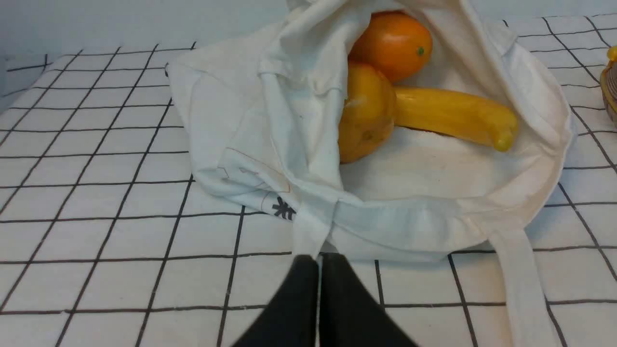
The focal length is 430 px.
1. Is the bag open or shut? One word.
Open
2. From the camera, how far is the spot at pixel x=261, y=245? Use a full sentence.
The camera is separated from the spot at pixel x=261, y=245 by 30.4 cm.
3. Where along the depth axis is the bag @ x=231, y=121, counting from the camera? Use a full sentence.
By my estimate, the bag @ x=231, y=121 is 31.6 cm from the camera.
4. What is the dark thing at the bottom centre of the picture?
It is the robot's gripper.
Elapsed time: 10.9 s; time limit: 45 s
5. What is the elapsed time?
The elapsed time is 10.9 s.
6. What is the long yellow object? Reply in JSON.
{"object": "banana"}
